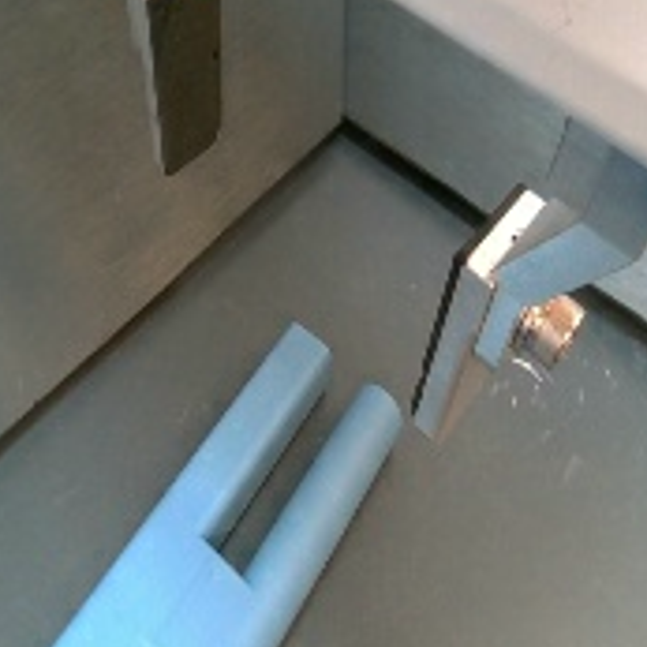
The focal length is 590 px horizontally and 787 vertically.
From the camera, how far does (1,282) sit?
8.23 inches

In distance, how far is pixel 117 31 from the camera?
24.0cm

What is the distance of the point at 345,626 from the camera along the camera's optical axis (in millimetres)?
194

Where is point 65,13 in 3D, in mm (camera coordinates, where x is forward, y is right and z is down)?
(227, -102, -92)

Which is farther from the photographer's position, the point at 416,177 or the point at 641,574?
the point at 416,177

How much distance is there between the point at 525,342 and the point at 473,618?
0.112 m

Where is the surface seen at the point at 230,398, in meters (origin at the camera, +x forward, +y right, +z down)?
(0.235, -0.038, 0.023)

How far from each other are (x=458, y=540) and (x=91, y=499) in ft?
0.441

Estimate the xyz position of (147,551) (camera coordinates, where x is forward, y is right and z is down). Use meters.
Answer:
(0.179, -0.056, 0.054)

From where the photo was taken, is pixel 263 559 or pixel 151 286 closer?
pixel 263 559

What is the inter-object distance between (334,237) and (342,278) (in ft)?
0.069

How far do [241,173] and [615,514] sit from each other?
0.619ft

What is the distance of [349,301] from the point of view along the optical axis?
0.268m

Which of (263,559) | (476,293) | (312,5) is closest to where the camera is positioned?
(476,293)

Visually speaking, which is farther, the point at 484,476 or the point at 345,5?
the point at 345,5

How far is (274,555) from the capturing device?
0.601 feet

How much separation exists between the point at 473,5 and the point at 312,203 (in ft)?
0.751

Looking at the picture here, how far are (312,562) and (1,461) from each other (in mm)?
123

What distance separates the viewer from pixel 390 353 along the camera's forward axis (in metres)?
0.254

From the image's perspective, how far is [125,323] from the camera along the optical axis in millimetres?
248

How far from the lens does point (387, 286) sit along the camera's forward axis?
0.898 feet

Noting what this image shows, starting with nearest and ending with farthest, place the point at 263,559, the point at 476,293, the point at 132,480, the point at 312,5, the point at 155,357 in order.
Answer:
the point at 476,293, the point at 263,559, the point at 132,480, the point at 155,357, the point at 312,5

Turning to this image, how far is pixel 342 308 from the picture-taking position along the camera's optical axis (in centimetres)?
26.4
